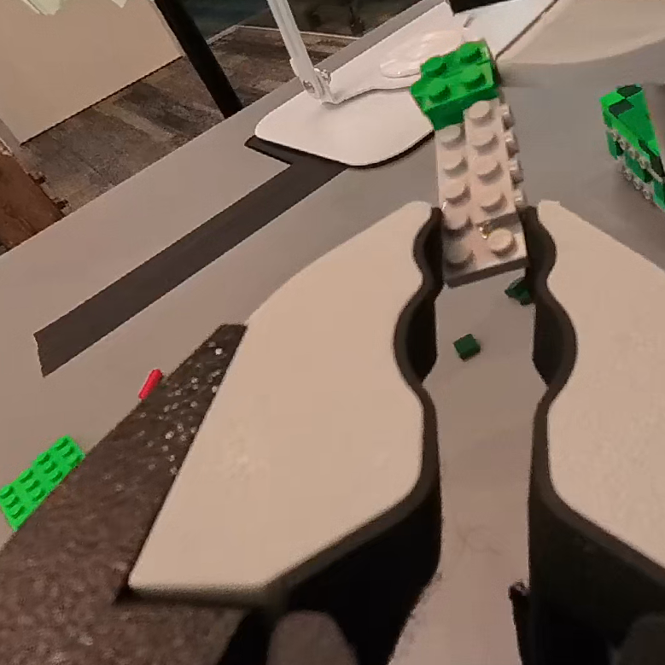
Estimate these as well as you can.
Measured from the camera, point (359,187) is 0.378 metres away.
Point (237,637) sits 0.067 metres from the camera.
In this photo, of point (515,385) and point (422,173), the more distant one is point (422,173).
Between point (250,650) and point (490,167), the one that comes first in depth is point (250,650).
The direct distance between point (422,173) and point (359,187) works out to 0.037 metres.
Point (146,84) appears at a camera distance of 3.620 metres.
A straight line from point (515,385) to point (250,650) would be 0.174 metres long.
